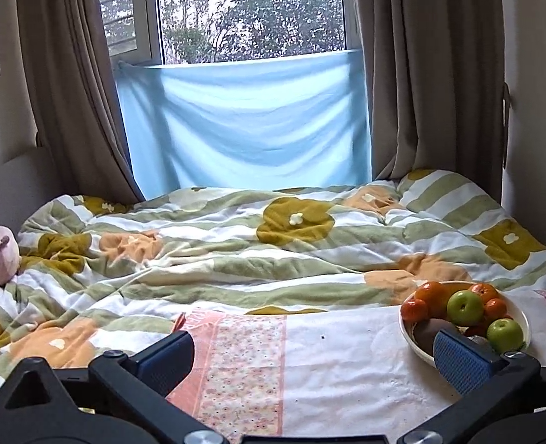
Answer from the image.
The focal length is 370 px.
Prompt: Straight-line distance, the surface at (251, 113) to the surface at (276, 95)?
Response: Around 0.144 m.

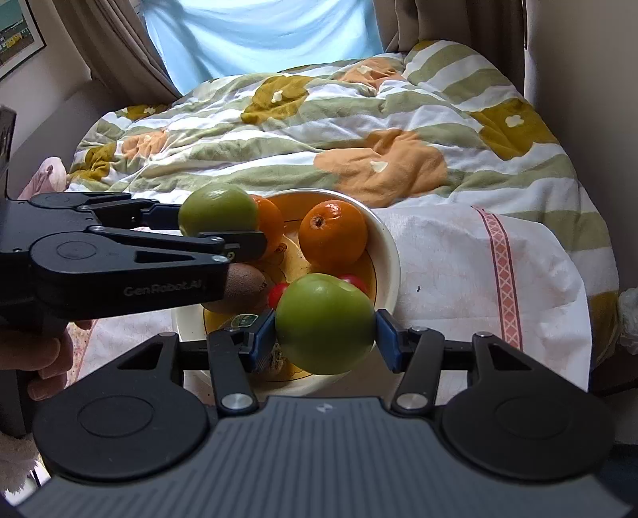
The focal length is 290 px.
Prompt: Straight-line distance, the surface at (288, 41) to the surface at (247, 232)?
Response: Around 1.405 m.

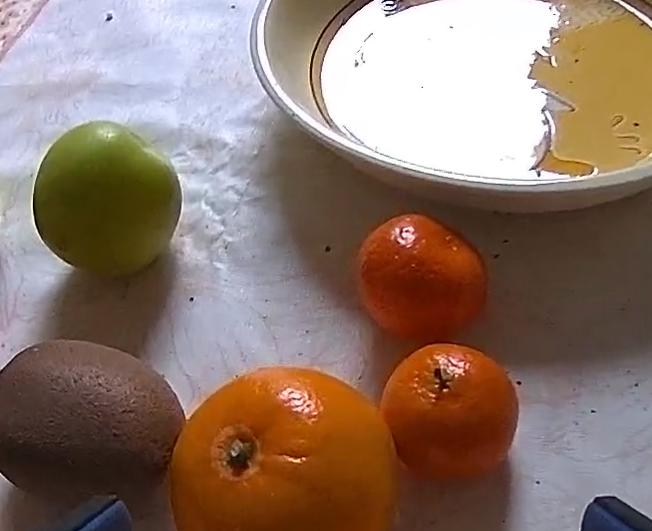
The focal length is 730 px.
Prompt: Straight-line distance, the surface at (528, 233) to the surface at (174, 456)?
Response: Around 0.140 m.

